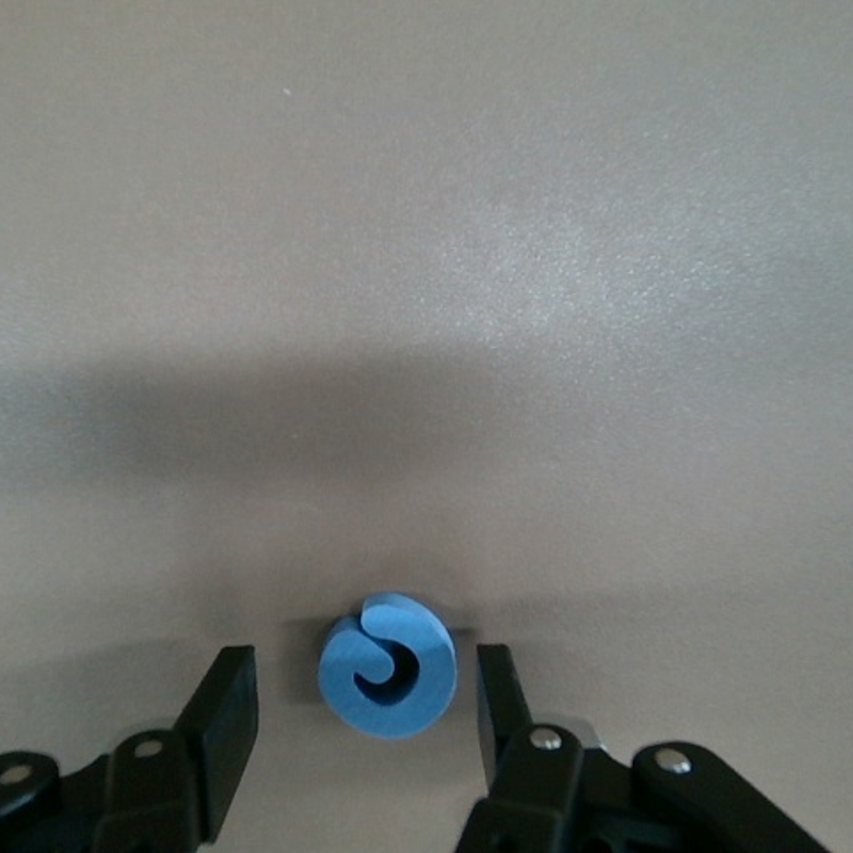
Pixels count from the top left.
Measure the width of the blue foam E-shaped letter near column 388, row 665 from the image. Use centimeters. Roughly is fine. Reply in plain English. Width-wise, the blue foam E-shaped letter near column 388, row 665 comes in at 3 centimeters.
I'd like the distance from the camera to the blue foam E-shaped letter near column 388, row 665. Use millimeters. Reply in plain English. The z-distance from the camera to the blue foam E-shaped letter near column 388, row 665 is 158 millimeters.
